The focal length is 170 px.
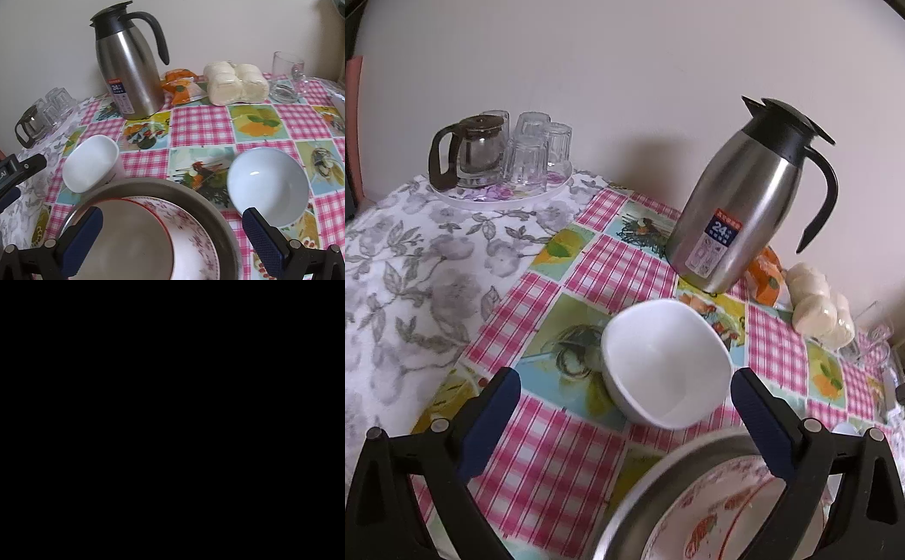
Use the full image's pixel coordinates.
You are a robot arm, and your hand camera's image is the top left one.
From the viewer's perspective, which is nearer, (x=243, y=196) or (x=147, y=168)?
(x=243, y=196)

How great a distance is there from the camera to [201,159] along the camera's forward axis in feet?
0.936

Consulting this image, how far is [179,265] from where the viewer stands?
150 mm

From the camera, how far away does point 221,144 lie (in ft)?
0.983

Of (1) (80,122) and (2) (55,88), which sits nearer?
(1) (80,122)

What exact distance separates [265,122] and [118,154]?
290 mm

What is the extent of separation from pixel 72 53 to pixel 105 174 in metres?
0.510

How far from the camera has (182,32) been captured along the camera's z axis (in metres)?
0.427

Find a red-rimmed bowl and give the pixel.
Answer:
(127, 252)

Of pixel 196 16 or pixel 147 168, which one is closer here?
pixel 147 168

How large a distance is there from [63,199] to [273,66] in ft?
1.871

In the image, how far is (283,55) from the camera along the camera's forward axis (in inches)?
12.57

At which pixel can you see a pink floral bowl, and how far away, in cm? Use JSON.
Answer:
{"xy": [195, 255], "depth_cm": 15.3}

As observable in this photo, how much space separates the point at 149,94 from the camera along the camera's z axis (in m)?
0.375

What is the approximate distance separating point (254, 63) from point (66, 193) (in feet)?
2.095

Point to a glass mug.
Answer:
(287, 67)

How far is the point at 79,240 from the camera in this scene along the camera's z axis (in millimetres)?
66

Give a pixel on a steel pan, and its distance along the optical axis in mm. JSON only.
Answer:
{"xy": [225, 228], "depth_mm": 150}

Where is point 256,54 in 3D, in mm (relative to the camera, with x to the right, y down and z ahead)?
(271, -287, 447)

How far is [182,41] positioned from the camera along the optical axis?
0.449 m

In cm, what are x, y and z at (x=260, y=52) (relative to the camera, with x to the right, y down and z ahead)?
(28.3, -29.3, 43.9)

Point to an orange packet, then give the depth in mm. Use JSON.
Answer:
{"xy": [182, 86], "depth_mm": 386}

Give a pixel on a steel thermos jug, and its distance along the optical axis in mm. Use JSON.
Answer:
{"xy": [130, 75], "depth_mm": 326}
